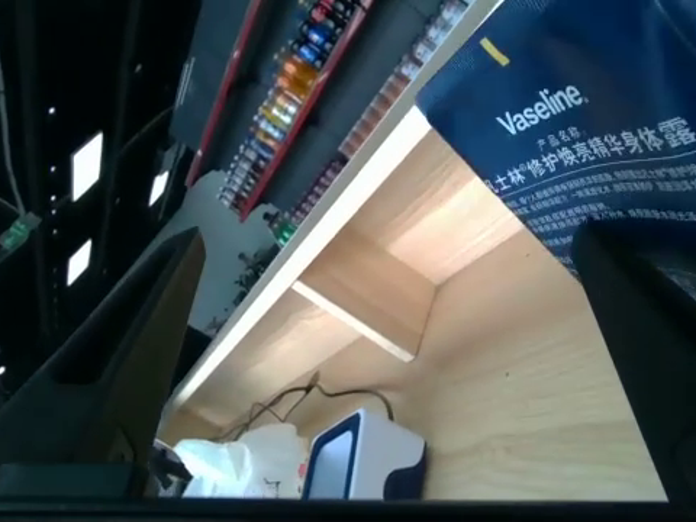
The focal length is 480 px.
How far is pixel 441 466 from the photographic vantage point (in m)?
0.364

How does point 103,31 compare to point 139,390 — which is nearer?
point 139,390

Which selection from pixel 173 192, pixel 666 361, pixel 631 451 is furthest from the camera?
pixel 173 192

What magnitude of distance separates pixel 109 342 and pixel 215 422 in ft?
4.440

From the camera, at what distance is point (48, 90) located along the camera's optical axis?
3.792m

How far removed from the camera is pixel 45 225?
453.7 centimetres

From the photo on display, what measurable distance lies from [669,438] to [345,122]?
230.2cm

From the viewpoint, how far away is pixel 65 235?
486.3 centimetres

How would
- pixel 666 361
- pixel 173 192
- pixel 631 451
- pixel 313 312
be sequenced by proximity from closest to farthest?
pixel 666 361
pixel 631 451
pixel 313 312
pixel 173 192

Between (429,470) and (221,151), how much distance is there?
8.322 feet

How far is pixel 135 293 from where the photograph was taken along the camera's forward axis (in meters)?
0.094

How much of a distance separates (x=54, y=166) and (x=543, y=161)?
499.3cm

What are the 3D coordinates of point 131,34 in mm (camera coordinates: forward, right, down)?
(4245, -1926, -2017)

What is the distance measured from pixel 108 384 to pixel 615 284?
9.7 cm

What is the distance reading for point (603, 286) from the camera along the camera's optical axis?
0.102m

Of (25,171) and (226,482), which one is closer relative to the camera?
(226,482)

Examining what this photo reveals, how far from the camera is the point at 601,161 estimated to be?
9.7 cm

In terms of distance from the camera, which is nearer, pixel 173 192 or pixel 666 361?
pixel 666 361

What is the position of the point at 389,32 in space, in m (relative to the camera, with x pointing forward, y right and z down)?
(1.911, 0.166, -0.918)

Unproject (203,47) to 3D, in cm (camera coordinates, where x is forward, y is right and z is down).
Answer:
(236.4, -71.4, -105.9)

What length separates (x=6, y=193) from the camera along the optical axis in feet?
13.021

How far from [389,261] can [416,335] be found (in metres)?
0.092

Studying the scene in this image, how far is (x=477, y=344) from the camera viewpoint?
0.419 m
